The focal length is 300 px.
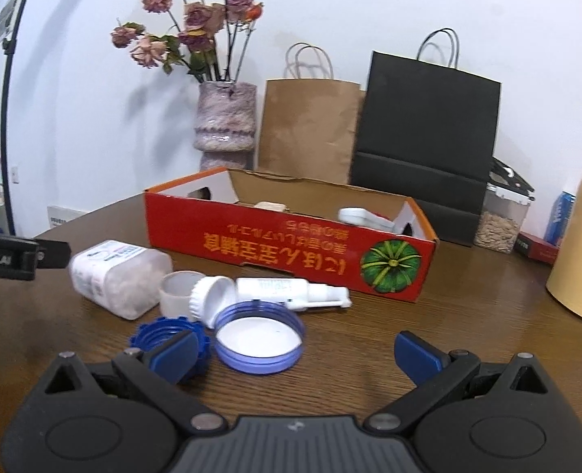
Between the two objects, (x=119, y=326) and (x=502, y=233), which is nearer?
(x=119, y=326)

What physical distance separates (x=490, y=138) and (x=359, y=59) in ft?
1.034

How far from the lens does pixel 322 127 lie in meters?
0.562

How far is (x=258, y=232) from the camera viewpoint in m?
0.305

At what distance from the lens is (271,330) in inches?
8.86

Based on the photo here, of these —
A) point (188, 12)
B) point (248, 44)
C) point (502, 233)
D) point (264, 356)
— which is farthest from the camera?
point (248, 44)

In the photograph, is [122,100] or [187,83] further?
[122,100]

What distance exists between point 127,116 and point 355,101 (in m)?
0.651

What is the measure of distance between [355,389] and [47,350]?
232 millimetres

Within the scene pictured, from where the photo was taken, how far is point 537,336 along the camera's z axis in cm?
24.1

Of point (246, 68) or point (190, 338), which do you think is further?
point (246, 68)

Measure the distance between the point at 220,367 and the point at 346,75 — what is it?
60.8 centimetres

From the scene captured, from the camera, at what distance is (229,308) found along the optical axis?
22.6cm

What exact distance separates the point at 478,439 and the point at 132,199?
0.635 meters

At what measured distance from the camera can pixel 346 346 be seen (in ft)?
0.726

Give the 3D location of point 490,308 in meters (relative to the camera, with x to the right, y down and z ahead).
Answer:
(0.237, 0.080, 0.293)

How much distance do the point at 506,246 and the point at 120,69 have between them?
3.620 feet

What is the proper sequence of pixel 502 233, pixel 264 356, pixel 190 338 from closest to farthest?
pixel 190 338
pixel 264 356
pixel 502 233

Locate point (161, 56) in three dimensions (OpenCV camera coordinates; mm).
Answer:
(-258, -364, 485)

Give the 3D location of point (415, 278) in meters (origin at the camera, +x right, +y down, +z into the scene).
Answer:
(0.124, 0.040, 0.280)

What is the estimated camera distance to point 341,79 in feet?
1.909

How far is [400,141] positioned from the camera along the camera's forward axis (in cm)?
49.2

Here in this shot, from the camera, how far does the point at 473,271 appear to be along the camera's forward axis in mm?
394
